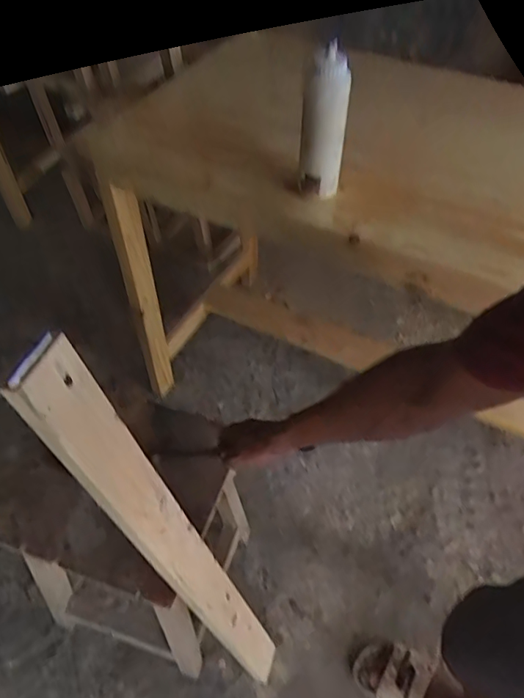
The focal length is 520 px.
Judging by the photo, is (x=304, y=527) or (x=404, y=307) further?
(x=404, y=307)

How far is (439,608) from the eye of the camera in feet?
3.775

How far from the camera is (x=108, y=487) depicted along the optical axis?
55.1 centimetres

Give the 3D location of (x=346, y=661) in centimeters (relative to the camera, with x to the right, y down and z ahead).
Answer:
(17.2, 64.2, 107.4)

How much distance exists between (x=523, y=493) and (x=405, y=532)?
32.0cm

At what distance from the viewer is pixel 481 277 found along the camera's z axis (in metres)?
0.746

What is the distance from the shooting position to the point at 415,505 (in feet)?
4.263

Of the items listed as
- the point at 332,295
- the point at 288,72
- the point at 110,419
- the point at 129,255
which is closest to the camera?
the point at 110,419

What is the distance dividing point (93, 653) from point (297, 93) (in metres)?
1.175

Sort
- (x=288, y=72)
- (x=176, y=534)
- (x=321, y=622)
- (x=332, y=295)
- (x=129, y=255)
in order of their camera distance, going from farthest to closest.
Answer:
(x=332, y=295)
(x=129, y=255)
(x=321, y=622)
(x=288, y=72)
(x=176, y=534)

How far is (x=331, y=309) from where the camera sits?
168.7 cm

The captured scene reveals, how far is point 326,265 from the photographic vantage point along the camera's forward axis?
70.67 inches

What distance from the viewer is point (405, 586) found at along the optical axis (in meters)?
1.170

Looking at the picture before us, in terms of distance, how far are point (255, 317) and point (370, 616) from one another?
0.890m

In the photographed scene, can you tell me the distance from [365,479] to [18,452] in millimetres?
941

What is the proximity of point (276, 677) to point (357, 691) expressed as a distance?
16.1 centimetres

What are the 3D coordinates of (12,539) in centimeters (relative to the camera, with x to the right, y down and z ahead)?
(-35.4, 27.1, 74.2)

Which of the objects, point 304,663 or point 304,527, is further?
point 304,527

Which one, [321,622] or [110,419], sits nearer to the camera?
[110,419]

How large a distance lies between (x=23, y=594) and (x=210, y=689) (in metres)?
0.461

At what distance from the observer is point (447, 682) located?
38.82 inches

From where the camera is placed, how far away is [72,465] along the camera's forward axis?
0.498 metres

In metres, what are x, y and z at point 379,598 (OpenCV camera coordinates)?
(0.257, 0.549, 1.151)
